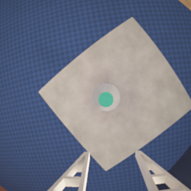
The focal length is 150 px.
**Question:** Judge whether the bottle seen at (105,96) lies more than 72 cm away from the camera.
(1) Yes
(2) No
**Answer:** 2

**Question:** Given point (100,19) and point (72,190), return the one farther from the camera.
(1) point (72,190)
(2) point (100,19)
**Answer:** 1

**Question:** Find the real distance, not the image one, between point (50,105) and the bottle seen at (105,96).
(1) 23 cm
(2) 4 cm
(3) 7 cm
(4) 13 cm
**Answer:** 1

**Question:** Checking: how far is point (50,154) from my camera right now?
(1) 88 cm
(2) 162 cm
(3) 48 cm
**Answer:** 3

